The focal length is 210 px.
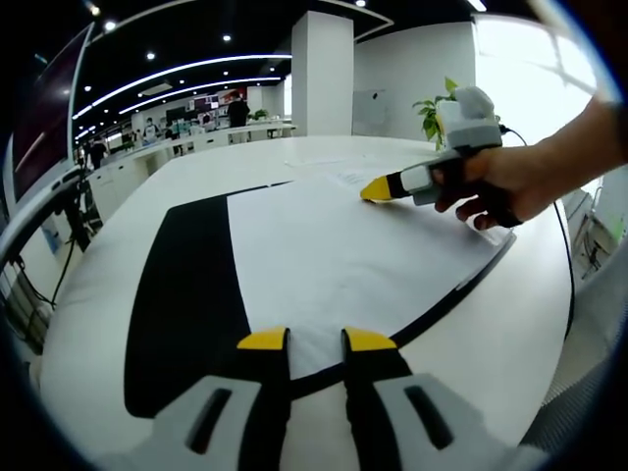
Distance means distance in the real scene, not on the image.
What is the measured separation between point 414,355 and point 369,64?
4137 mm

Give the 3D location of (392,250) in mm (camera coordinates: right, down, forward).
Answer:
(70, 14, 183)

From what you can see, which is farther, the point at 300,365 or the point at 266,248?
the point at 266,248

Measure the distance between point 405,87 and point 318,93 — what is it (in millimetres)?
1310

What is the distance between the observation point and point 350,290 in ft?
0.487

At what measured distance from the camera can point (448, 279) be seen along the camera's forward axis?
0.483 ft

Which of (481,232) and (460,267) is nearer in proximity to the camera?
(460,267)

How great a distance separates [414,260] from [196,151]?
2.325 m

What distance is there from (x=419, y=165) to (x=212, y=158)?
680mm

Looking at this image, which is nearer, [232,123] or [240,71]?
[232,123]

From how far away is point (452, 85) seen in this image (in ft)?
1.928

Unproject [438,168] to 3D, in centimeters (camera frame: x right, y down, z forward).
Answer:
(12.0, -6.6, 17.0)

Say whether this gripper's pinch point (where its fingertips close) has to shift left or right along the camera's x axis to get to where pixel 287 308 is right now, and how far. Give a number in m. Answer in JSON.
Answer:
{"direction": "left", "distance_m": 0.023}

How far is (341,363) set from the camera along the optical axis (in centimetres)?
10.4

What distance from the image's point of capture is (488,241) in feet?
0.599

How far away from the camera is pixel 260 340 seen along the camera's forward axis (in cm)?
9.2

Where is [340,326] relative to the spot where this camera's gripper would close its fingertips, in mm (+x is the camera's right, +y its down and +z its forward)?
(12, 0, 9)

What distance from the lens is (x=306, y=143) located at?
77.9cm

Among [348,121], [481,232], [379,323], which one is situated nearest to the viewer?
[379,323]

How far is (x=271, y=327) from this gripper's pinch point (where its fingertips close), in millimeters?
34

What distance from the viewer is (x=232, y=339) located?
0.380ft

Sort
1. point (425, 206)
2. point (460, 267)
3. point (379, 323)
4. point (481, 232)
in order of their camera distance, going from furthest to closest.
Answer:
point (425, 206)
point (481, 232)
point (460, 267)
point (379, 323)

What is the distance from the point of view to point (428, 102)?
2.295 feet

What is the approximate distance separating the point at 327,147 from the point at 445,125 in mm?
587

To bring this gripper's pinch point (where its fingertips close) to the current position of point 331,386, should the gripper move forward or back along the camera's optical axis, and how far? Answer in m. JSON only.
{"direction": "back", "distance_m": 0.023}

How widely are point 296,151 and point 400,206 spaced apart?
1.530ft

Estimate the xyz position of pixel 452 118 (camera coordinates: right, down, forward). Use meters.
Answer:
(0.137, -0.118, 0.149)
